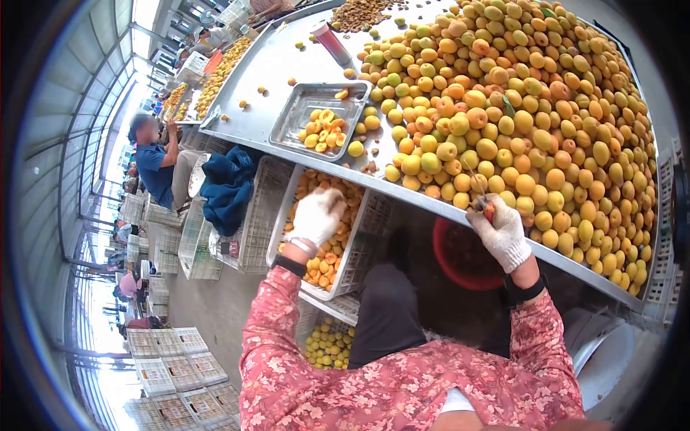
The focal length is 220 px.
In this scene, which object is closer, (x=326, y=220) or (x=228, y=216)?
(x=326, y=220)

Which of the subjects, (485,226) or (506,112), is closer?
(485,226)

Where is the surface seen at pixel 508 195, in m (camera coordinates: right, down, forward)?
(0.291, -0.036, 0.339)

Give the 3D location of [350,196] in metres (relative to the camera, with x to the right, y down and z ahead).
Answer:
(-0.010, -0.067, 0.781)

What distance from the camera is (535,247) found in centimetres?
30.0

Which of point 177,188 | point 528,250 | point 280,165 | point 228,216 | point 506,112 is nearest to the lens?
point 528,250

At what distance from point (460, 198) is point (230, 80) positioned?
158.8 cm

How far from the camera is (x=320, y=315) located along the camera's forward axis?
929 mm

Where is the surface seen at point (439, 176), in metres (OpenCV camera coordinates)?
(0.183, -0.083, 0.441)

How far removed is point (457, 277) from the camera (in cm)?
53.7

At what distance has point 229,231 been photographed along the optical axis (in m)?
0.817

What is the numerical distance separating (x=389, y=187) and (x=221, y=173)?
0.718 metres

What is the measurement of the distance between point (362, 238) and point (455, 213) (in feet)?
1.329

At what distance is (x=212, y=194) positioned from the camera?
0.765 m

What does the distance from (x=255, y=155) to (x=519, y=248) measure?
0.912 metres

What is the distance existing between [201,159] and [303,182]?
900 millimetres

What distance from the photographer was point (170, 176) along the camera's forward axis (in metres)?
1.191

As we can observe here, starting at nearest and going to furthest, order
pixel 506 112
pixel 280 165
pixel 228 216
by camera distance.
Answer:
pixel 506 112 → pixel 228 216 → pixel 280 165

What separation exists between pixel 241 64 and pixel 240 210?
1152 millimetres

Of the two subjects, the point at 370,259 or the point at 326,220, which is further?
the point at 370,259

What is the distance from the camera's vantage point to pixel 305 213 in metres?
0.402

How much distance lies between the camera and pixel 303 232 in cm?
38.7

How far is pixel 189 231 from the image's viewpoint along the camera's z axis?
4.388 feet
